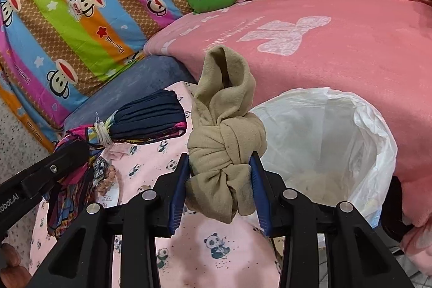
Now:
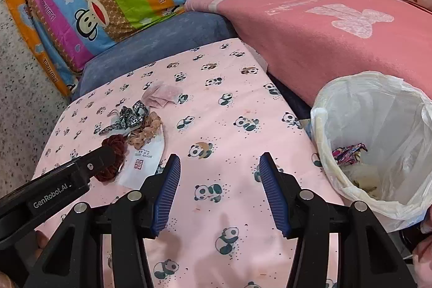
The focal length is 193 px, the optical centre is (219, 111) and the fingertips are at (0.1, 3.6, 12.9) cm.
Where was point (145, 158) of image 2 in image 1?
[107, 201]
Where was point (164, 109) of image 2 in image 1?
[120, 161]
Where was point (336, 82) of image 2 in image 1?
[256, 110]
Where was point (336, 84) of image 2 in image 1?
[256, 112]
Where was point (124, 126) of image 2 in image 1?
[93, 178]
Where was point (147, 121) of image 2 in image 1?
[107, 173]
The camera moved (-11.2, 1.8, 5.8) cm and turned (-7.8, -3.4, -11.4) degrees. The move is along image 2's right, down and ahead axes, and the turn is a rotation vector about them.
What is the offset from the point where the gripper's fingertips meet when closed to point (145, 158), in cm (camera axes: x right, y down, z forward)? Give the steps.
Same point in image 1: (107, 201)
Lens distortion: too large to triangulate
Depth ~ 26.8 cm
Right of the camera ~ -11.2 cm
Down from the camera ~ 7.0 cm
Offset = (right, down, depth) - fingertips = (-11.2, 7.0, 26.8) - (0.1, 3.6, 12.9) = (-11.3, 3.4, 13.9) cm
Between the fingers? no
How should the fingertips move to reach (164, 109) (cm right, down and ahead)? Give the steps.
Same point in image 1: (120, 161)
Lens distortion: too large to triangulate
Depth ~ 36.0 cm
Right of the camera ~ -10.7 cm
Down from the camera ~ -0.3 cm
Offset = (right, down, depth) - fingertips = (-10.7, -0.3, 36.0) - (0.1, 3.6, 12.9) = (-10.8, -3.9, 23.1) cm
Between the fingers? no
